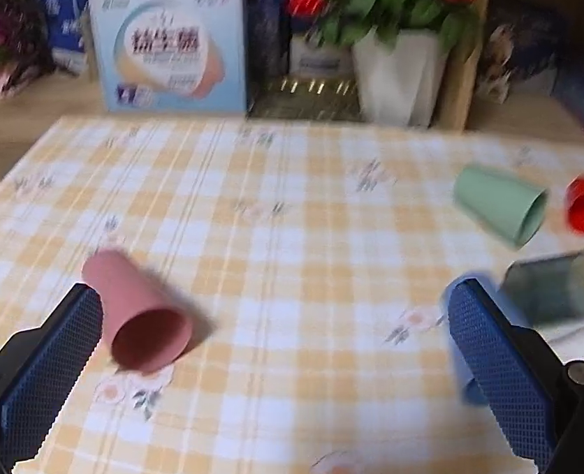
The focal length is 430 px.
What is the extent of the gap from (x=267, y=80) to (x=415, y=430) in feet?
2.431

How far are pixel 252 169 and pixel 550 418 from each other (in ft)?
1.737

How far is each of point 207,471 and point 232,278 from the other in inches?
7.87

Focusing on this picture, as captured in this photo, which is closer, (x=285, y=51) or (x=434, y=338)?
(x=434, y=338)

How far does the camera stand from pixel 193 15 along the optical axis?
629mm

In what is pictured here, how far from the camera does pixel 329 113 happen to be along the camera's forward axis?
76.2cm

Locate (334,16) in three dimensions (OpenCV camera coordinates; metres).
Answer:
(0.063, -0.302, 0.536)

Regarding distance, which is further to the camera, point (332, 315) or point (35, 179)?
point (35, 179)

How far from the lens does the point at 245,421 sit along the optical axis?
31.6 centimetres

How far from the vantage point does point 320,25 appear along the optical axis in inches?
21.90

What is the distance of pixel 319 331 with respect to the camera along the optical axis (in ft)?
1.263

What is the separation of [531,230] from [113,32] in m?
0.726

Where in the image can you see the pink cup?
[140,312]

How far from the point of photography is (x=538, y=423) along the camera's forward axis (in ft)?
0.234

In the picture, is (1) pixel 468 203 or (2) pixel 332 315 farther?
(1) pixel 468 203

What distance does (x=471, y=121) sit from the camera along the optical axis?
2.466 ft

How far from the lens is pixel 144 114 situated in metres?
0.757

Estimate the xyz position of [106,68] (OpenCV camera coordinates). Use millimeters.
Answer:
(-343, -301, 694)
